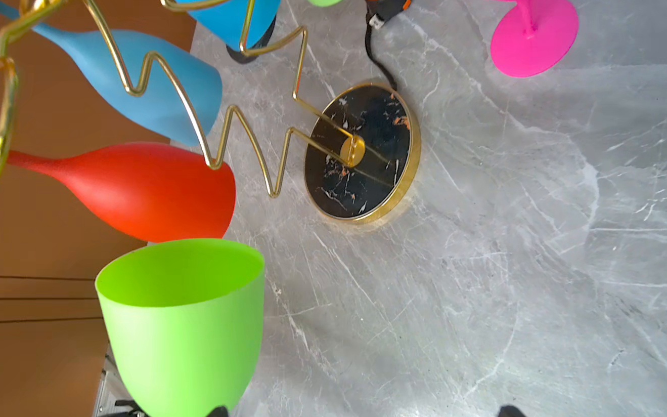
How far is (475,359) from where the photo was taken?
291 mm

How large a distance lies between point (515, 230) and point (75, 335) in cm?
81.6

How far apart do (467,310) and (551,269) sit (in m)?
0.080

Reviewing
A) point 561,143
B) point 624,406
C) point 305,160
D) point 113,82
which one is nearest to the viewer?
point 624,406

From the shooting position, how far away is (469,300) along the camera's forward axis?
304 millimetres

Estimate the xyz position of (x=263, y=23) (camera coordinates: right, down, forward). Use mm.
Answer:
(-61, -157, 329)

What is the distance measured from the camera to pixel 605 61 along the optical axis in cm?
27.3

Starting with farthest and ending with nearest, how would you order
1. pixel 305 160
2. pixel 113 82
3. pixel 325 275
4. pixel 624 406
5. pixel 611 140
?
1. pixel 305 160
2. pixel 325 275
3. pixel 113 82
4. pixel 611 140
5. pixel 624 406

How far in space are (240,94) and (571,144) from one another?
505 mm

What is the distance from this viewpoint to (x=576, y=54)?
11.33 inches

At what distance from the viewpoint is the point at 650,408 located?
0.693ft

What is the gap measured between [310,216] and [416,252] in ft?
0.525

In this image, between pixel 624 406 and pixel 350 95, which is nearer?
pixel 624 406

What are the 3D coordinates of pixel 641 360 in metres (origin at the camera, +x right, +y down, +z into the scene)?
(0.223, 0.102, 0.219)

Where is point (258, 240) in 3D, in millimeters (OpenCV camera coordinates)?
(-107, 44, 510)

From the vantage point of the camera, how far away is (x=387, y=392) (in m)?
0.337

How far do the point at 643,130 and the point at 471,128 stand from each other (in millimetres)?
138

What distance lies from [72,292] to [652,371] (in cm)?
87.4

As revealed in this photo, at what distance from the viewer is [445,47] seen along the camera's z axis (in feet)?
1.225

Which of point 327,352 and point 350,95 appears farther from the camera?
point 350,95

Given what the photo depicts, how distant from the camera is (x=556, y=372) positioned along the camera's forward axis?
0.250 meters

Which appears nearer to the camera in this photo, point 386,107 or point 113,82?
point 113,82

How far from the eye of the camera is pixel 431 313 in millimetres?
325
